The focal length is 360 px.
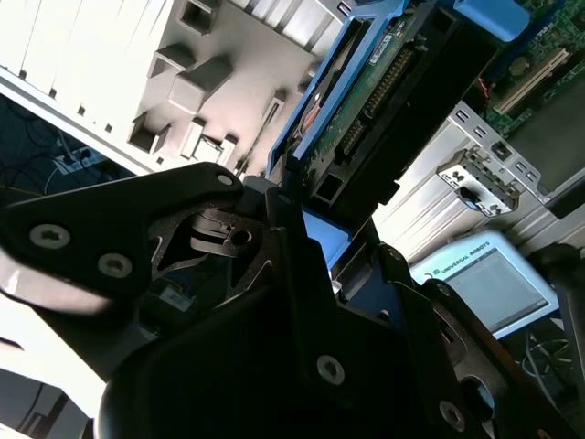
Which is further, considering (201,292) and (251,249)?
(201,292)

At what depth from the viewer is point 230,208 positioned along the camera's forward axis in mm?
111

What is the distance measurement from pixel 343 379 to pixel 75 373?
50 millimetres

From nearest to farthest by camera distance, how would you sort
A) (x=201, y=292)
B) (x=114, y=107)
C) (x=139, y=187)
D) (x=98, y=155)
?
1. (x=139, y=187)
2. (x=114, y=107)
3. (x=98, y=155)
4. (x=201, y=292)

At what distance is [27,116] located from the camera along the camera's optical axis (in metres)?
1.34

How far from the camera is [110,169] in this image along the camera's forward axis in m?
1.42

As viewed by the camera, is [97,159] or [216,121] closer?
[216,121]

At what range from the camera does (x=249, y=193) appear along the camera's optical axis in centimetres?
12.1

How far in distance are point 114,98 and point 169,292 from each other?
1.44 m

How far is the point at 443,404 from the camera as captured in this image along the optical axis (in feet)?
0.25

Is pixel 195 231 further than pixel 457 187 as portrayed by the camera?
No

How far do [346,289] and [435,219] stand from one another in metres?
0.46

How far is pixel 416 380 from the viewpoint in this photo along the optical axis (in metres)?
0.08

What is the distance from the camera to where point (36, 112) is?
0.49 meters

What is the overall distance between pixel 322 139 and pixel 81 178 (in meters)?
1.56

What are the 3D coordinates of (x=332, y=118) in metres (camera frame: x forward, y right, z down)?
(0.155, 0.018, -0.043)

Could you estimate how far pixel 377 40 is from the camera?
0.474 ft

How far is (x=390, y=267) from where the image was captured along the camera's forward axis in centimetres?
12.3

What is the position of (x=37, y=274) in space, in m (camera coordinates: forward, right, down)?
(0.063, -0.044, 0.010)

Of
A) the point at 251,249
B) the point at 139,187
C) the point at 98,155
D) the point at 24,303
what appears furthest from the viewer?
the point at 98,155

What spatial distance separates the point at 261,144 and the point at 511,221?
389mm

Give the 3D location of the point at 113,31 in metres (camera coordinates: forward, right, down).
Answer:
(0.429, -0.213, -0.223)

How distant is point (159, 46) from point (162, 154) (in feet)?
0.47
